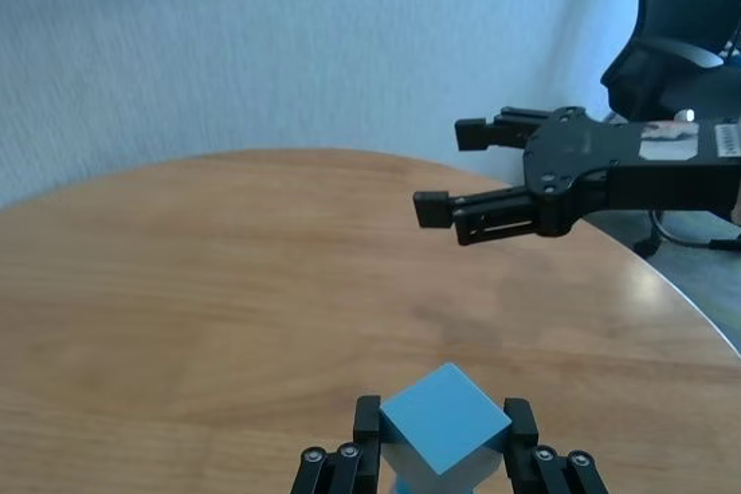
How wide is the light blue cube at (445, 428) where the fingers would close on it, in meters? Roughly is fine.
around 0.04 meters

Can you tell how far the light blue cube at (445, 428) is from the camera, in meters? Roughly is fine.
around 0.16 meters

